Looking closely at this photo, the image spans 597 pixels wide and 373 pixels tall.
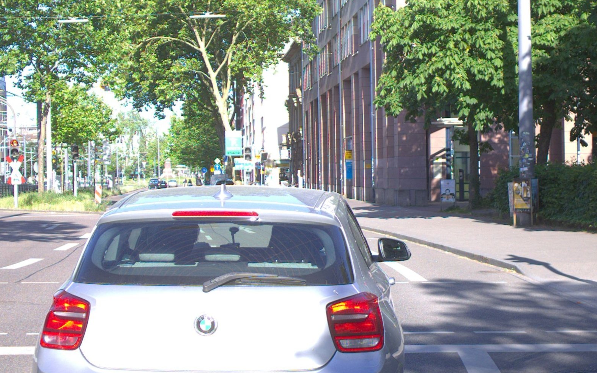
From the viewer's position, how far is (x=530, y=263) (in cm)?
2101

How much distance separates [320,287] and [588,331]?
759cm

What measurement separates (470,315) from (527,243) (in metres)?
12.9

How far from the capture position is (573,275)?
19.2 meters

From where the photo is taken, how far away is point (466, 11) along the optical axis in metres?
36.3

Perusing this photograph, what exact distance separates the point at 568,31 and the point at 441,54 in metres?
3.57

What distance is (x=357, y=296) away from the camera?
5750 millimetres

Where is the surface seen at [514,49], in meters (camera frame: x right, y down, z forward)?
(6.05, -3.82, 36.43)

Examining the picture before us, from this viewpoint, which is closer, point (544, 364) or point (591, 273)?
point (544, 364)

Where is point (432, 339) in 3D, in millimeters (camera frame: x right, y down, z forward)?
(1229, 1396, 11905)

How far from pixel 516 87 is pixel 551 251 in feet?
60.4

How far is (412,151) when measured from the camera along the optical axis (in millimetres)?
58684

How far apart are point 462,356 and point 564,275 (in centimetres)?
897

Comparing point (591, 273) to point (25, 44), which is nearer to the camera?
point (591, 273)

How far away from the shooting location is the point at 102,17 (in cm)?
6245

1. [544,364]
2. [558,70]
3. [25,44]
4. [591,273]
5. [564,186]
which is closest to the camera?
[544,364]

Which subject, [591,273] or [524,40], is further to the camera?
[524,40]

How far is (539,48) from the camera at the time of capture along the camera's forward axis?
34.2 metres

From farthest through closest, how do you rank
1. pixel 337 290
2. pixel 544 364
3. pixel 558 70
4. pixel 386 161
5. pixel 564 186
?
pixel 386 161 > pixel 558 70 > pixel 564 186 > pixel 544 364 > pixel 337 290

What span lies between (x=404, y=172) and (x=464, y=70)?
1039 inches

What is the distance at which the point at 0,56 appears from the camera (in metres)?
63.8

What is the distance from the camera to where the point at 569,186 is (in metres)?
33.4

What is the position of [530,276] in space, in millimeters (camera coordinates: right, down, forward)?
(3546, 1358, 19881)
